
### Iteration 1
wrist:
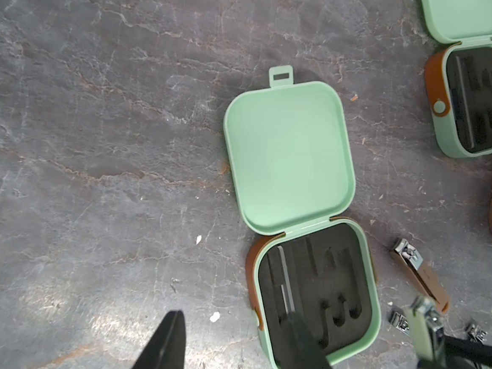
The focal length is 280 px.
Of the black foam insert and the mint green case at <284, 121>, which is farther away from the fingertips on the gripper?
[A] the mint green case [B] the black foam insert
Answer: [B] the black foam insert

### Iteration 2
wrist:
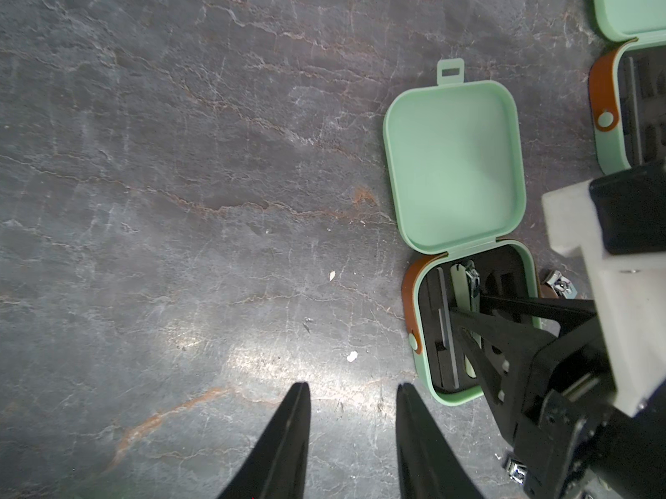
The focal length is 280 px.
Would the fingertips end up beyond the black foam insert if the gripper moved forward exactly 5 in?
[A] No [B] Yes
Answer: [A] No
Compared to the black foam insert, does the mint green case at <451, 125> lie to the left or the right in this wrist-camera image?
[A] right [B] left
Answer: [B] left
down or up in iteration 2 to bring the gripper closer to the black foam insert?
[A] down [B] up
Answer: [B] up
